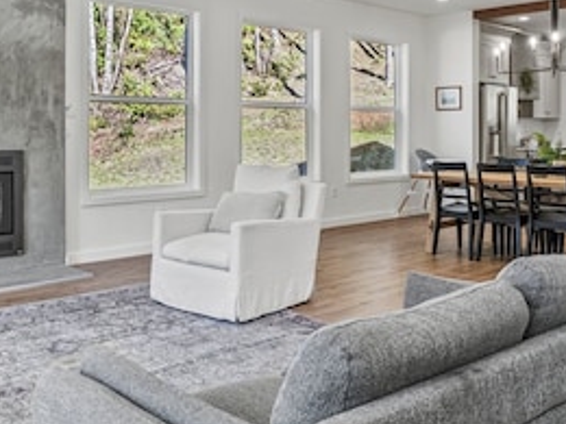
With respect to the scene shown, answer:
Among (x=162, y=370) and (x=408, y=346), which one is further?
(x=162, y=370)

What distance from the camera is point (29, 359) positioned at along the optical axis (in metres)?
3.33

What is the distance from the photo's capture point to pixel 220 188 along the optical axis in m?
6.56

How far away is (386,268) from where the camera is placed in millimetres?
5497

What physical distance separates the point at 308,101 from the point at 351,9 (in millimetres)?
1313

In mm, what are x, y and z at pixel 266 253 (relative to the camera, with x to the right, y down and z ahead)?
(-103, 236, 4068)

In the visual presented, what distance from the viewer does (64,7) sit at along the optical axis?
5.32 meters

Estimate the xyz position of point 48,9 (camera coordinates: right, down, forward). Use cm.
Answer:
(-191, -166, 522)

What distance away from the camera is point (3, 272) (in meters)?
5.08

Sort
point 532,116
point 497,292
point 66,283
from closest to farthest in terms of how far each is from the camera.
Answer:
point 497,292
point 66,283
point 532,116

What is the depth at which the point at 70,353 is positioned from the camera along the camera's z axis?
11.3 ft

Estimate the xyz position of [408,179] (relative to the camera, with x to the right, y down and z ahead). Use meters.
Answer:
(1.61, -0.45, 8.58)

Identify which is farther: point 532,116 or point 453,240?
point 532,116

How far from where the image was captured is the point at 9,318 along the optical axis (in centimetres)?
400

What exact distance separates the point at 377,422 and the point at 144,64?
5.38 m

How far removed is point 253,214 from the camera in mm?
4433

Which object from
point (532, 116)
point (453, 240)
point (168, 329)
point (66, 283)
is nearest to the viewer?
point (168, 329)

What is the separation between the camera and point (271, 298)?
13.7 feet

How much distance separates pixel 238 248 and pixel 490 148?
587cm

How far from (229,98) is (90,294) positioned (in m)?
2.69

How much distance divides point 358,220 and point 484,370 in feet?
22.1

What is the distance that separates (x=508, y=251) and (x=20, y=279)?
4.12 meters
